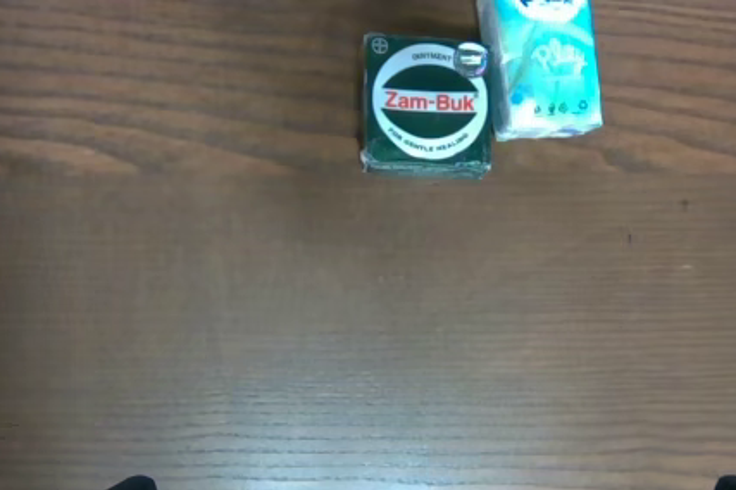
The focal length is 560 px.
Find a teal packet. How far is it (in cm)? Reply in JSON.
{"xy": [538, 31], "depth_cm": 26.7}
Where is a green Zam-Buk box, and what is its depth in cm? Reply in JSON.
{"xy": [428, 111], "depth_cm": 27.0}
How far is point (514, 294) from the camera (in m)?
0.30
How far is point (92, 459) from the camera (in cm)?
27.8
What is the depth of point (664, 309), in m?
0.31
